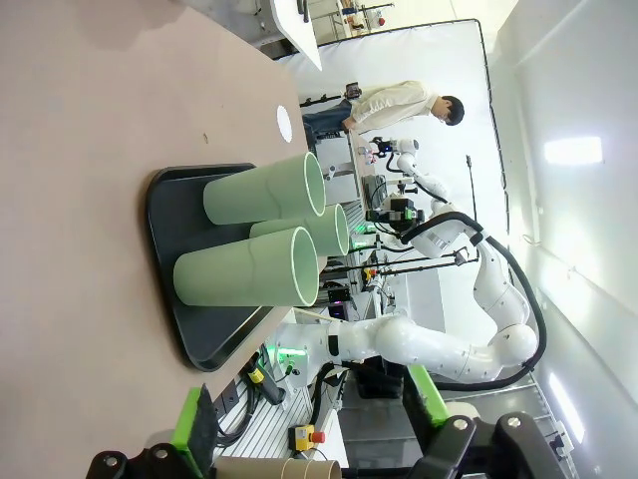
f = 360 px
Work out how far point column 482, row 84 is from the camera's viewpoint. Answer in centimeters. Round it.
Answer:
298 cm
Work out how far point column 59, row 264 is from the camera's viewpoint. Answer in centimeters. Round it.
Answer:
25 cm
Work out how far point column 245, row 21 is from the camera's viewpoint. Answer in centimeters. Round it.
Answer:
270 cm
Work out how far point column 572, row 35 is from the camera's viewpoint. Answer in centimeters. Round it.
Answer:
224 cm
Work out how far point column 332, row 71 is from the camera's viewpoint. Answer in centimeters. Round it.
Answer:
304 cm
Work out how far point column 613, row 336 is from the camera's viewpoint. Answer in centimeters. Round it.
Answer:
223 cm
